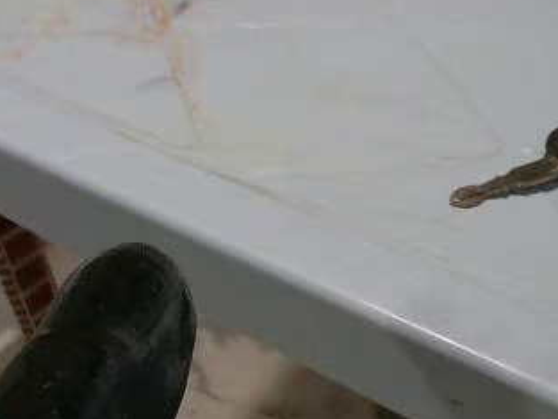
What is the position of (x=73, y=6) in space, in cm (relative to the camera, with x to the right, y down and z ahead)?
(-9.2, -9.1, 34.9)

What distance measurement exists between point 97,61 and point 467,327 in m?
0.194

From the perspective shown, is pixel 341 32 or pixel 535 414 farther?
pixel 341 32

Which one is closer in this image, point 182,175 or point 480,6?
point 182,175

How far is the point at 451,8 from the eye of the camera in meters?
0.351

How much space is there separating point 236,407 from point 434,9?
709 mm

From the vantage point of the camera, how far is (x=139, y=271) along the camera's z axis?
3.68 inches

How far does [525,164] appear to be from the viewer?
0.805 ft

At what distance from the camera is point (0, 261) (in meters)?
0.922

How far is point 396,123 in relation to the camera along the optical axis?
0.896 feet

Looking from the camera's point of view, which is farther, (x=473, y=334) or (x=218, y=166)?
(x=218, y=166)

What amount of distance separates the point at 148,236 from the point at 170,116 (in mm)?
56

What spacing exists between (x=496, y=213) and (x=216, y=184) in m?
0.093

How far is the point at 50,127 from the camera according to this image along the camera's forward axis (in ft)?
0.899

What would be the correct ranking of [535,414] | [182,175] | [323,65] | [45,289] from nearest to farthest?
[535,414]
[182,175]
[323,65]
[45,289]

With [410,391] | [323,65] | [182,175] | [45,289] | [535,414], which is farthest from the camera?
[45,289]

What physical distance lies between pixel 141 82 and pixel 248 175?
74mm

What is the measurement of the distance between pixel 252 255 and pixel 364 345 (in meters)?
0.044

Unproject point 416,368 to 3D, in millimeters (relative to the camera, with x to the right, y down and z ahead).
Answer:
(39, 45, 200)

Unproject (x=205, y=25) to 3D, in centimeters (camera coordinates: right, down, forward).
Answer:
(-3.2, -8.1, 33.4)

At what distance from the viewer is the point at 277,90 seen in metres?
0.293

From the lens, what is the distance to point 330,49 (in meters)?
0.319

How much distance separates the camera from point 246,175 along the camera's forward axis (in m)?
0.250
